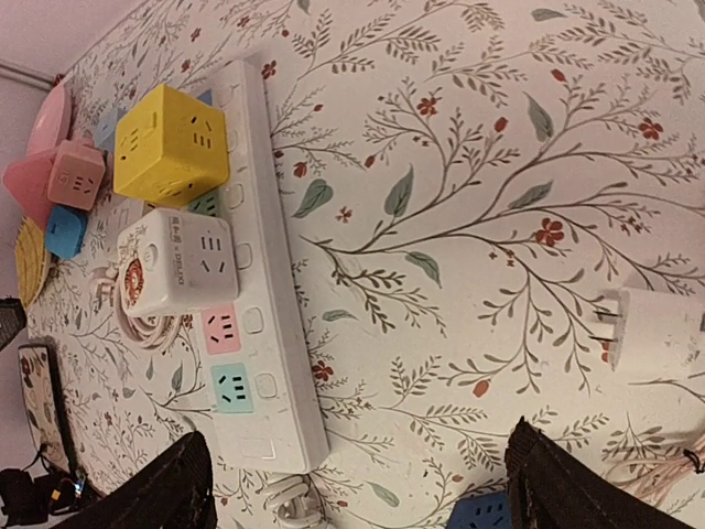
<question>Estimate how far from the lens the spot at (137, 126) is. In mm, please.</question>
<answer>208</answer>
<question>Tell me the distance from the viewpoint to the spot at (314, 104). In mm, please.</question>
<answer>254</answer>
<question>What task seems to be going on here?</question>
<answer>Handling plug adapters around a power strip.</answer>
<question>the loose white plug located at (661, 331) further from lens than the white power strip located at (256, 121)</question>
<answer>no</answer>
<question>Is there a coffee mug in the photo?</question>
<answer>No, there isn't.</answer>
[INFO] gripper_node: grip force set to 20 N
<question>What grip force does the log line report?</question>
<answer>The log line reports a grip force of 20 N.</answer>
<question>Find the distance between the spot at (323, 473) and the camera. In mm, please.</question>
<answer>235</answer>
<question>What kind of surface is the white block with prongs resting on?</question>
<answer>A cloth or covering with a leaf-and-flower pattern.</answer>
